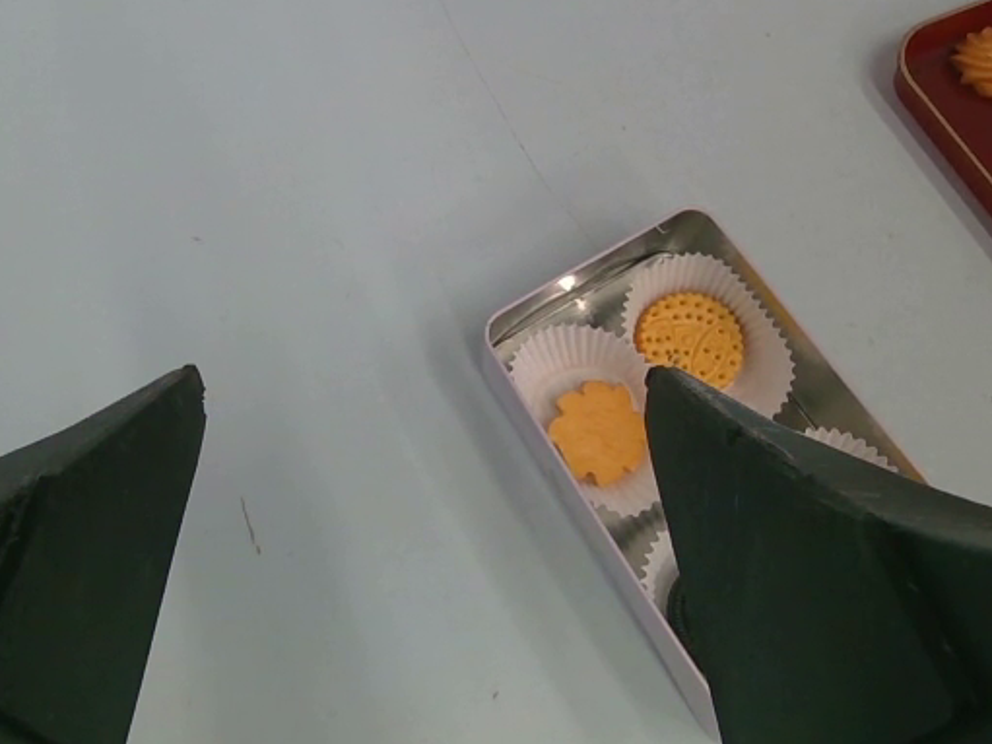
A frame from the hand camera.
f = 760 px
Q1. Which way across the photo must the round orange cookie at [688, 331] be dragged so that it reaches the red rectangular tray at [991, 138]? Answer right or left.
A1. Right

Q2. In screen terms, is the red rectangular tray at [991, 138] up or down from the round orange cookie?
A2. Up

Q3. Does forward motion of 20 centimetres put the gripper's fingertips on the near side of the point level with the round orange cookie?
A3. No

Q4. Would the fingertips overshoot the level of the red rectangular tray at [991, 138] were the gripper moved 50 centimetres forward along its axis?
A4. Yes

